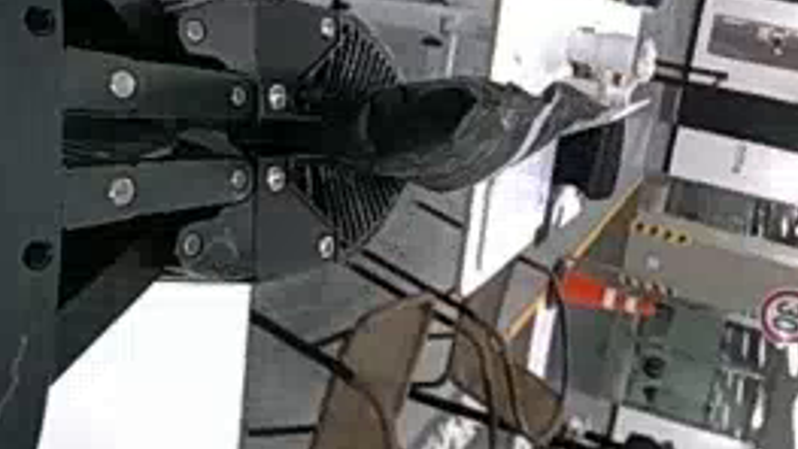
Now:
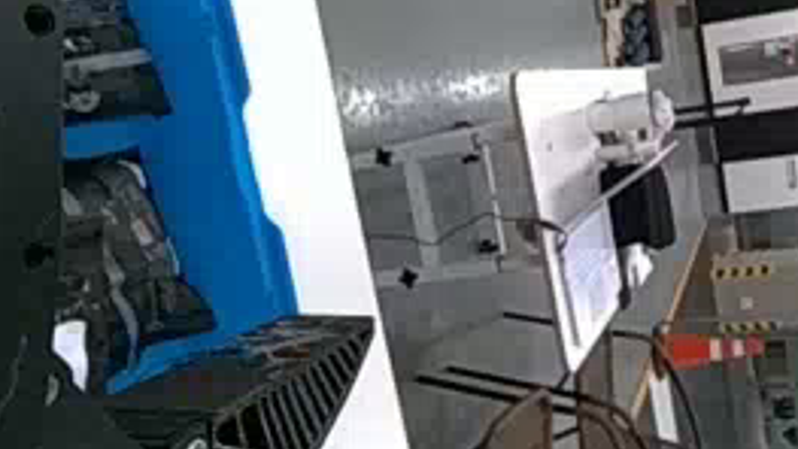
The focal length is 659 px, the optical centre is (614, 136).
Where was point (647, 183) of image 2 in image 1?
[605, 133]
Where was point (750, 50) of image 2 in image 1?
[745, 27]
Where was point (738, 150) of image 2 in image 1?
[698, 119]
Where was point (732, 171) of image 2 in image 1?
[685, 136]
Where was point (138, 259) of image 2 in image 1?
out of view
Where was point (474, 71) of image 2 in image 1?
out of view
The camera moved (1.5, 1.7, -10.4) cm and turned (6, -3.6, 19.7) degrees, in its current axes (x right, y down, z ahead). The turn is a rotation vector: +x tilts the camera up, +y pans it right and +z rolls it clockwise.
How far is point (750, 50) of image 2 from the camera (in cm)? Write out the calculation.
Same point in image 1: (745, 27)
Lens distortion: small
With the camera's turn undone = (745, 27) rotated by (-6, 3.6, -19.7) degrees = (753, 50)
Disparity in x = 753 − 750 = 3 px, too small to triangulate
Estimated depth ≈ 800.2 cm
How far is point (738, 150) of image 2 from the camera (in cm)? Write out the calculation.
Same point in image 1: (698, 119)
Lens distortion: small
With the camera's turn undone = (698, 119) rotated by (-6, 3.6, -19.7) degrees = (741, 152)
Disparity in x = 741 − 738 = 3 px, too small to triangulate
Estimated depth ≈ 821.1 cm
